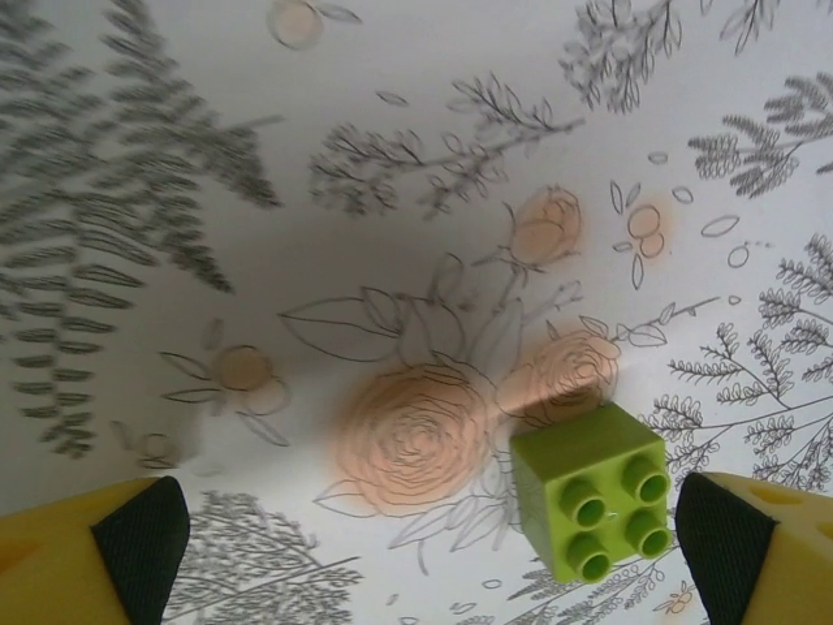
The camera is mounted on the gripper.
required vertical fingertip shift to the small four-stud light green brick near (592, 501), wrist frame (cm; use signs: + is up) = -1.6
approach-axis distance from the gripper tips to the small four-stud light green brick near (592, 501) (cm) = 1.5
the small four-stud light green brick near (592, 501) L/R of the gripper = right
